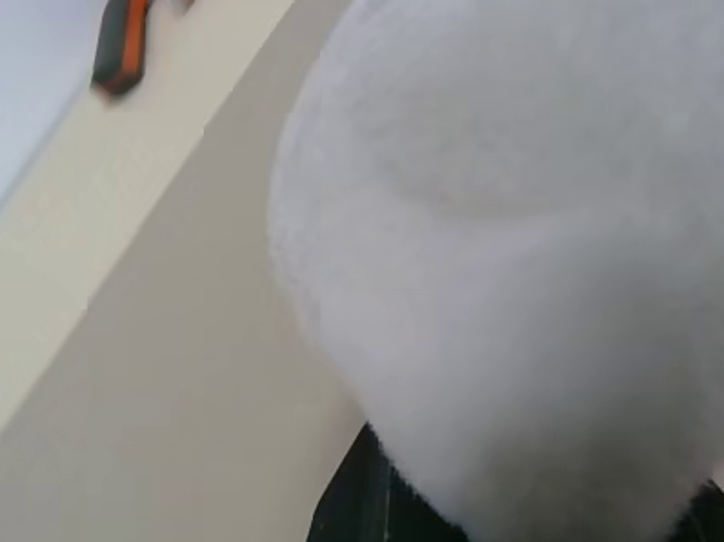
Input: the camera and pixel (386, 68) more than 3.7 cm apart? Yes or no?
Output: Yes.
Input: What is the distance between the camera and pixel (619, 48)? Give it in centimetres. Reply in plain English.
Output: Measured from the camera, pixel (619, 48) is 6.0 cm away.
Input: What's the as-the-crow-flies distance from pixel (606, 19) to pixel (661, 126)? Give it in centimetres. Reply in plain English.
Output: From pixel (606, 19) to pixel (661, 126) it is 1.0 cm.
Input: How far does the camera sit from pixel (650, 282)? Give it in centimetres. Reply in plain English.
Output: Relative to the camera, pixel (650, 282) sits at a depth of 5.6 cm.
